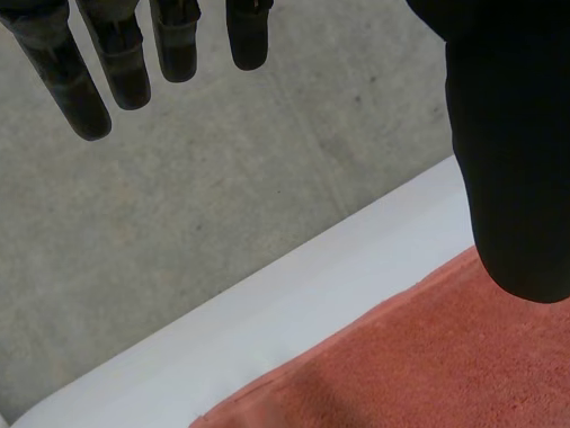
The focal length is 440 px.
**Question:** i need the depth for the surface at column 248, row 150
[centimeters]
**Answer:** Around 65.1cm.

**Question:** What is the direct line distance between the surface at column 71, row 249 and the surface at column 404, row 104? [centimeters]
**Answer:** Around 54.6cm.

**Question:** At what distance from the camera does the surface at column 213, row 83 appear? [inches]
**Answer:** Around 24.9in.

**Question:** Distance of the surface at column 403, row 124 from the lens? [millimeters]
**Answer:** Around 719mm.

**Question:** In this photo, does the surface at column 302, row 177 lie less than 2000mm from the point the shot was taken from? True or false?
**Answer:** True.

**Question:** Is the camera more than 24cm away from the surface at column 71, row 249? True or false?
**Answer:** True.

